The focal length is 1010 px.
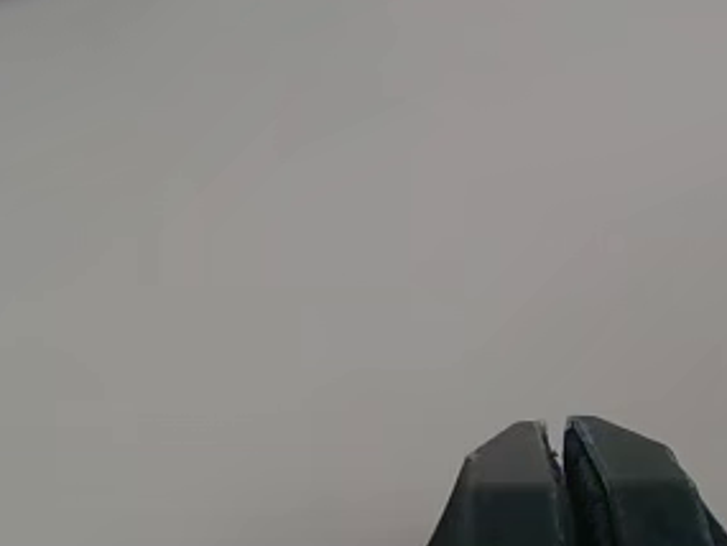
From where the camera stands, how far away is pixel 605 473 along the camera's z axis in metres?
0.08

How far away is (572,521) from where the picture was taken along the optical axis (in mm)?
75

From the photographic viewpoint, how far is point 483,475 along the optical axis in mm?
79

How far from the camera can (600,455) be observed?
0.260 ft

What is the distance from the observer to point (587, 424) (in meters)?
0.09
